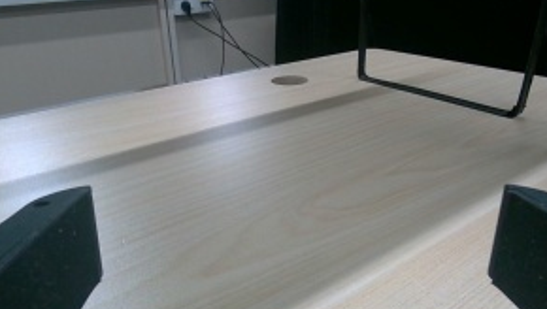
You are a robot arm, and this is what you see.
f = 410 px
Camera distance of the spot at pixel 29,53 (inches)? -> Roughly 55.6in from the viewpoint.
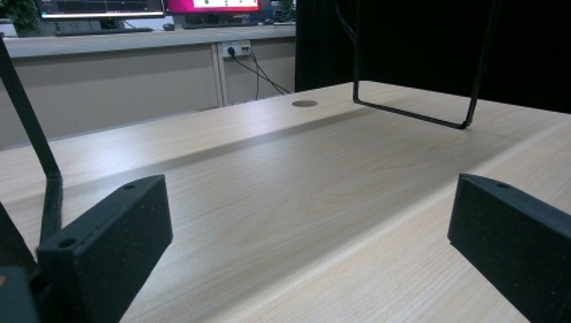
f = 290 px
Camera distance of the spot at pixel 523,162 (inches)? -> Roughly 12.9in from the viewpoint.
